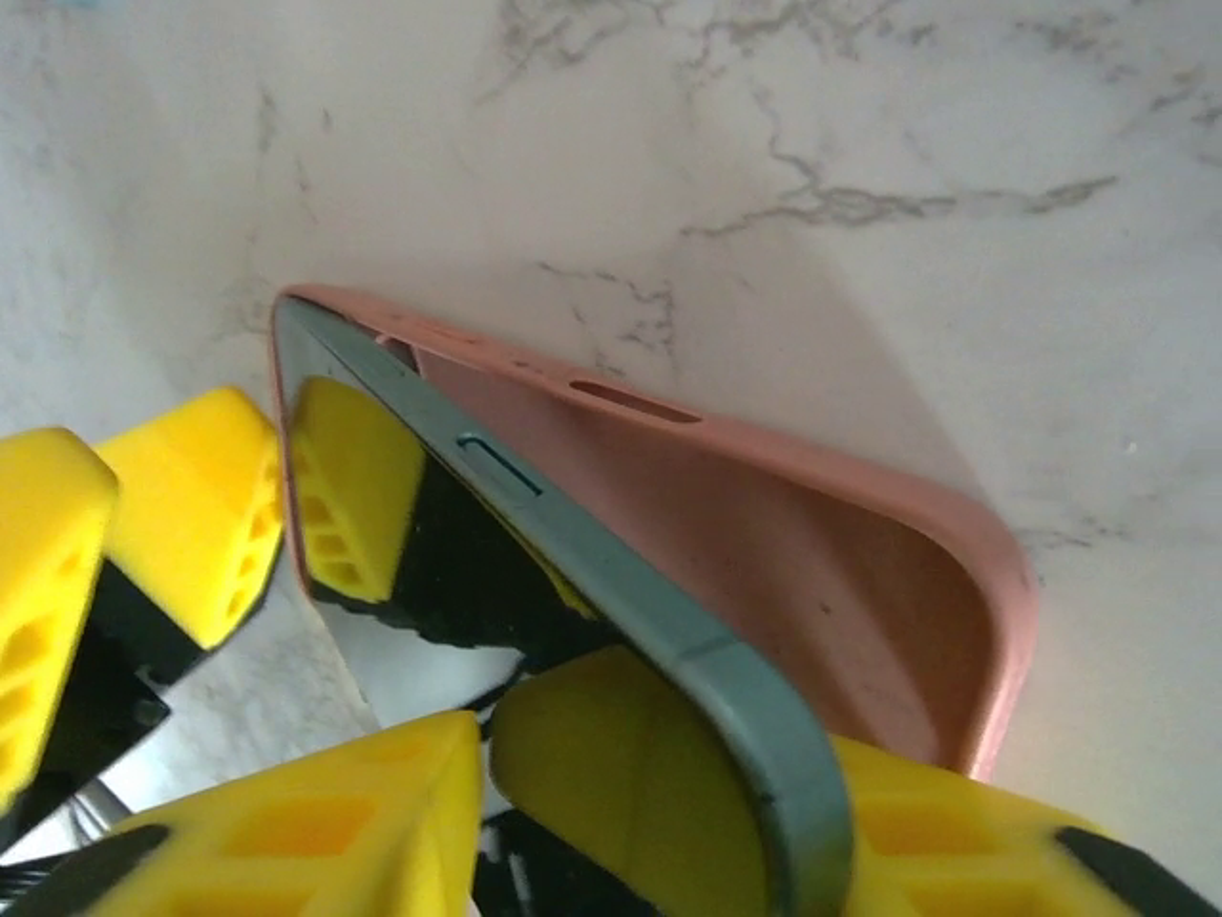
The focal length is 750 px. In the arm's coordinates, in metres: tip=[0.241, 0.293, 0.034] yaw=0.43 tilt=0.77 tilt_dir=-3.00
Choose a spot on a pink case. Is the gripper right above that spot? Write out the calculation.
Pink case: at (764, 554)
Spot straight below the gripper: (615, 754)
Offset right in the picture ≈ 0.009 m
Offset up in the picture ≈ 0.024 m
Picture right, in the arm's axes = (cos(yaw), sin(yaw)) = (cos(0.43), sin(0.43)) = (0.909, 0.417)
Picture up, in the arm's axes = (-sin(yaw), cos(yaw)) = (-0.417, 0.909)
Move = offset right * picture right + offset up * picture up = 0.009 * (0.909, 0.417) + 0.024 * (-0.417, 0.909) = (-0.002, 0.026) m
New position = tip + move = (0.241, 0.293) + (-0.002, 0.026) = (0.239, 0.319) m
Length of the move = sqrt((-0.002)^2 + 0.026^2) = 0.026 m
Lined up (within 0.02 m)? 0.026 >= 0.02, so no
